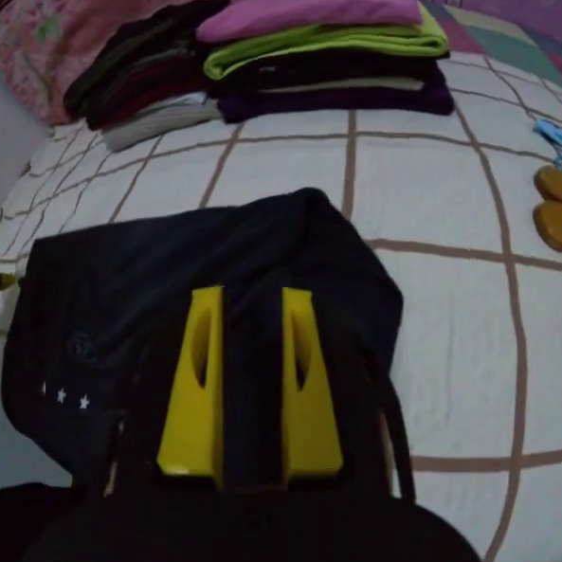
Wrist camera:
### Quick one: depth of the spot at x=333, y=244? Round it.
Seen from the camera, the spot at x=333, y=244 lies at a depth of 0.36 m.

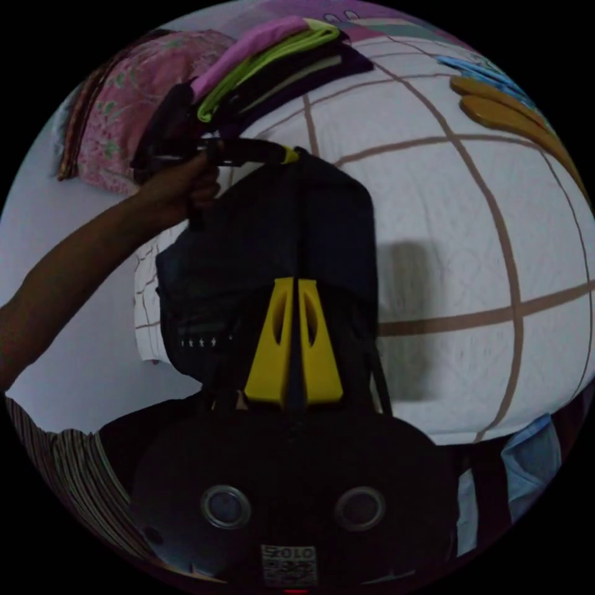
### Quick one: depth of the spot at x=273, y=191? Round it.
Seen from the camera, the spot at x=273, y=191 lies at a depth of 0.28 m.

